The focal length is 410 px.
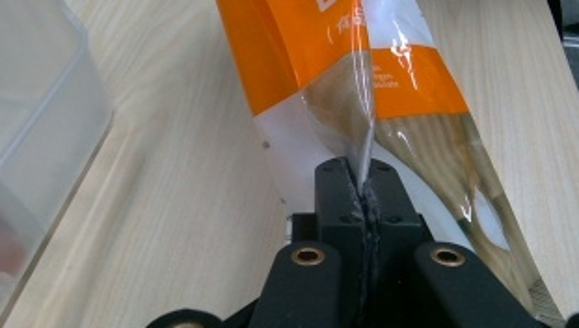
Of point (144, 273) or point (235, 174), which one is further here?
point (235, 174)

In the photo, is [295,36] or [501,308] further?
[295,36]

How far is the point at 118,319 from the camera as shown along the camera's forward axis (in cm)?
16.2

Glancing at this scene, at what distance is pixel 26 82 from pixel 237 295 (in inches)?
6.92

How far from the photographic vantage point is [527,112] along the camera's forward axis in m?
0.213

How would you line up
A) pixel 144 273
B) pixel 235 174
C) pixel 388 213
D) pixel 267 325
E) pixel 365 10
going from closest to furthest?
pixel 267 325 → pixel 388 213 → pixel 365 10 → pixel 144 273 → pixel 235 174

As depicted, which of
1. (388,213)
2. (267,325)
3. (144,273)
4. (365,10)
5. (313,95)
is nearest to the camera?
(267,325)

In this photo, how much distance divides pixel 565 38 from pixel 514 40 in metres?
1.240

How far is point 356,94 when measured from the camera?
108mm

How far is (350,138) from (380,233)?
38 millimetres

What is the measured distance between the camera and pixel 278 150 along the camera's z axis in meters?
0.138

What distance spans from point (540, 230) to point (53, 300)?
20.9cm

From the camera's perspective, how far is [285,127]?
0.440 ft

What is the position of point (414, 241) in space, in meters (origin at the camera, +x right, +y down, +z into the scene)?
(0.025, 0.015, 0.078)

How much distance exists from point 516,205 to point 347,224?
139 millimetres

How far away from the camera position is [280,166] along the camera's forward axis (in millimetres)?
137

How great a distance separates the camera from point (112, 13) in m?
0.282

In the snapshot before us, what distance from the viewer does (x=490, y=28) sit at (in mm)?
256

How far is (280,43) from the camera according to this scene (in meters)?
0.130

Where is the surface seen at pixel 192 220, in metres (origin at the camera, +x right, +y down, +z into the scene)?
(-0.043, 0.026, 0.186)

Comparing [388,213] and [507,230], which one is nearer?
[388,213]

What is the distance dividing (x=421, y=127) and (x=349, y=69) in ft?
0.123

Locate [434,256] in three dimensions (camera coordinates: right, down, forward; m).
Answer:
(0.026, 0.017, 0.071)
